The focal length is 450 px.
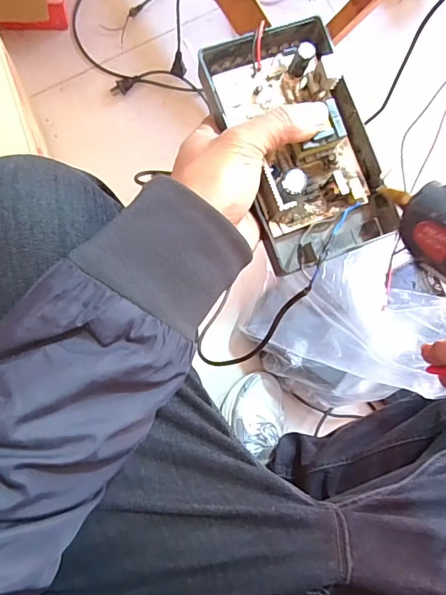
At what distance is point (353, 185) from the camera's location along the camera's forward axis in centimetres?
31.8

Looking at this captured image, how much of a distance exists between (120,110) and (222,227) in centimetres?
61.9

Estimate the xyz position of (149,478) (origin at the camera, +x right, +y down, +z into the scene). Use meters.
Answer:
(-0.052, 0.128, 0.321)

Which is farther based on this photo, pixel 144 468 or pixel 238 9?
pixel 238 9

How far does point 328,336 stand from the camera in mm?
639

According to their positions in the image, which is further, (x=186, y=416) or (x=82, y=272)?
(x=186, y=416)

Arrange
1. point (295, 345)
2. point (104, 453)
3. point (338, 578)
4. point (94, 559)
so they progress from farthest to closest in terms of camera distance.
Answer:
1. point (295, 345)
2. point (338, 578)
3. point (94, 559)
4. point (104, 453)

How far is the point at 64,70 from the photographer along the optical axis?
772 millimetres

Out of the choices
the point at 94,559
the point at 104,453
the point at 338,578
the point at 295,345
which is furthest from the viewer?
the point at 295,345

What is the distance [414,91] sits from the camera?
101.1 cm

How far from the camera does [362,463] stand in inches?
22.59

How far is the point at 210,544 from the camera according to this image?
33.2 cm

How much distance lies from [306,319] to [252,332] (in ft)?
0.313

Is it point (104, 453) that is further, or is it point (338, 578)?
point (338, 578)

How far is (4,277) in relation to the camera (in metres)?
0.270

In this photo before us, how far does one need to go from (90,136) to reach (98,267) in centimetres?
61.5

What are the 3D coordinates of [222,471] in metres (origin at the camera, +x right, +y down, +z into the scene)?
(0.000, 0.134, 0.346)

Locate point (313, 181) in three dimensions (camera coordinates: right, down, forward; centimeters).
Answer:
(6.6, -8.4, 32.9)

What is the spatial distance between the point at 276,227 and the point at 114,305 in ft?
0.455

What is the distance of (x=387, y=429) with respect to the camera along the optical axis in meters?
0.580

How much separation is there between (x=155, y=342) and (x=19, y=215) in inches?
4.49

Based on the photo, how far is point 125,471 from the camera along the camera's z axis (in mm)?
313

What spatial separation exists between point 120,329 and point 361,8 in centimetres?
63.4
